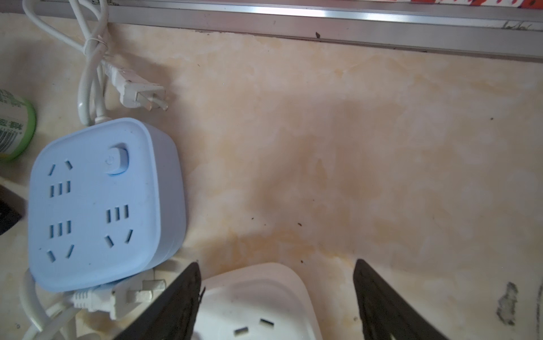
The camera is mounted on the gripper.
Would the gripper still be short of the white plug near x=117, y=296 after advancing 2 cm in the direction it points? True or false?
false

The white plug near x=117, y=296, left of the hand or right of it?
Pretty sure it's left.

